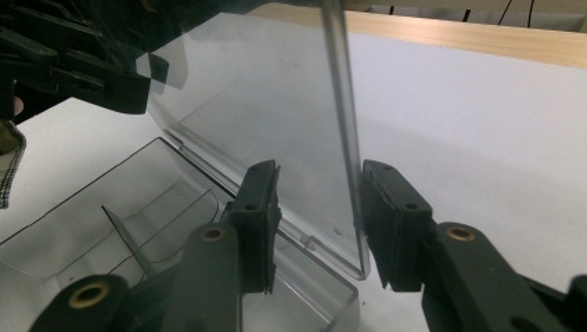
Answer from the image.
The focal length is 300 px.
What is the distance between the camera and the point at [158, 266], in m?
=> Roughly 0.197 m.
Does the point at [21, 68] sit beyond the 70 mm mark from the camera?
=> Yep.
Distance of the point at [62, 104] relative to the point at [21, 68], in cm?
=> Roughly 33.1 cm.
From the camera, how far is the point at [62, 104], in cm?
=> Roughly 41.0 cm.
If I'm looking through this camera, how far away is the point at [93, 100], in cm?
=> Roughly 15.7 cm.
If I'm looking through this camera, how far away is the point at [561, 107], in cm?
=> Roughly 21.3 cm.
